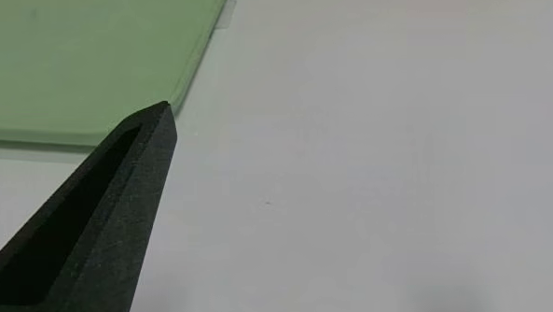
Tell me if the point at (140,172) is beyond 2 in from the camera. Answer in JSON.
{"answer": true}

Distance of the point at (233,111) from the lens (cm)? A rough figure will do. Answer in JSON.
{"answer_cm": 29}

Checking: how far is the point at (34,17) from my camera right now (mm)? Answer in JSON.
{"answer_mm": 355}

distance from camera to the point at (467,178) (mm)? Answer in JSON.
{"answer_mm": 248}

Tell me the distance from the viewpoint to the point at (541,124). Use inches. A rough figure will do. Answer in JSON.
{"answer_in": 11}

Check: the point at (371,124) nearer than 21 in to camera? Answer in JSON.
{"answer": true}

